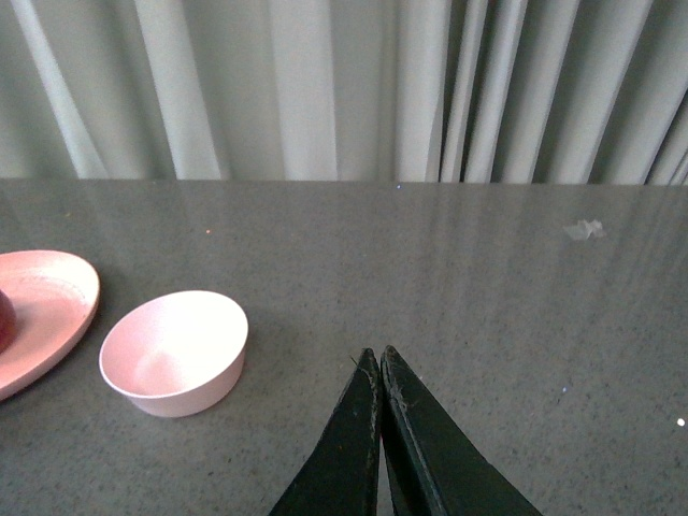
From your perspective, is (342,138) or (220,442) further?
(342,138)

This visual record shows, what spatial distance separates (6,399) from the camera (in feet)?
1.166

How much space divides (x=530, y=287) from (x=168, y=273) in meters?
0.414

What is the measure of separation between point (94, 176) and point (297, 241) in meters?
0.435

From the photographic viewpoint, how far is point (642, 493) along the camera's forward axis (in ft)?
0.938

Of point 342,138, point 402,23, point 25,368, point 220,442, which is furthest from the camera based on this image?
point 342,138

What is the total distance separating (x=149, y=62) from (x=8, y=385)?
476mm

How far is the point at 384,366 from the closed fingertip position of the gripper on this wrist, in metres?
0.009

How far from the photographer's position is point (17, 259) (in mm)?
486

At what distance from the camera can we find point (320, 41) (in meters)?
0.573

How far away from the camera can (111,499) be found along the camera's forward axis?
286mm

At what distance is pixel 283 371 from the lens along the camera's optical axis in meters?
0.375

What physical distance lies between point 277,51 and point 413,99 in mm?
203

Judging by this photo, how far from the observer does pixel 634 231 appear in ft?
1.876

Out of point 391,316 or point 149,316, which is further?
point 391,316

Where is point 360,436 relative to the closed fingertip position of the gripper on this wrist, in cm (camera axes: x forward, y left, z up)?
(-3.0, 0.5, -0.6)

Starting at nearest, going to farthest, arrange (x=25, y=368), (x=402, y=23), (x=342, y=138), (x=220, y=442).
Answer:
(x=220, y=442)
(x=25, y=368)
(x=402, y=23)
(x=342, y=138)

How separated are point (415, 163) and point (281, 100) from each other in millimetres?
227

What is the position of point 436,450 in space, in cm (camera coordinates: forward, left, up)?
(6.7, -1.5, -3.0)

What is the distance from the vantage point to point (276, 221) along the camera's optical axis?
60.5 centimetres

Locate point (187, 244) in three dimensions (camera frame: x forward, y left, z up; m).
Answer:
(0.557, 0.204, 0.024)

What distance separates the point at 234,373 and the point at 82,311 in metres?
0.201

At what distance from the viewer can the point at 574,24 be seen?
1.842 ft

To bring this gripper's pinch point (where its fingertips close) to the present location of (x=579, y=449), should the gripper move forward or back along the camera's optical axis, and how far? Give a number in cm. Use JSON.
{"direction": "forward", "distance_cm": 21.2}

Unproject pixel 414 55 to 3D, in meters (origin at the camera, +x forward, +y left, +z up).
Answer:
(0.578, -0.095, 0.283)

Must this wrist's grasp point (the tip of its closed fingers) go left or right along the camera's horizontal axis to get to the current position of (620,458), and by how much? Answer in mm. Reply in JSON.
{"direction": "right", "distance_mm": 192}
